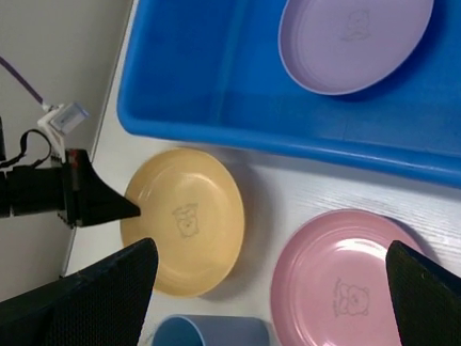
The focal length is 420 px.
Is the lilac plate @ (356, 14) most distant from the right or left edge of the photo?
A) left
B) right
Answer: A
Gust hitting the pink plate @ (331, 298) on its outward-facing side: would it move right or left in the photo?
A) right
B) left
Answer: B
